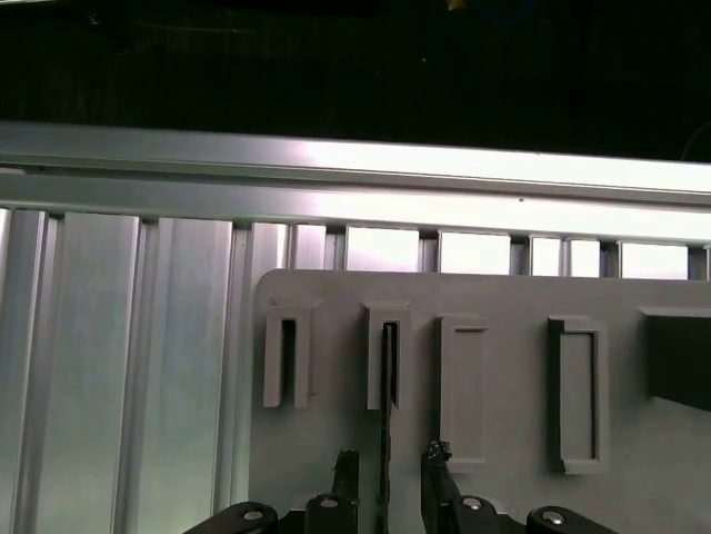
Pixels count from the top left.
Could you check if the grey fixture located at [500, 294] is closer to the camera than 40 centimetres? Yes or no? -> yes
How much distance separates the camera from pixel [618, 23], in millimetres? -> 1006 millimetres
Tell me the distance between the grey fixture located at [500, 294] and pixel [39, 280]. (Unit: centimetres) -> 19.0 centimetres
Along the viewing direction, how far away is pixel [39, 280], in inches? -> 7.1 inches
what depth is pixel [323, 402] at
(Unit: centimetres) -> 17.6 centimetres
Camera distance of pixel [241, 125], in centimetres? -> 93.9 centimetres
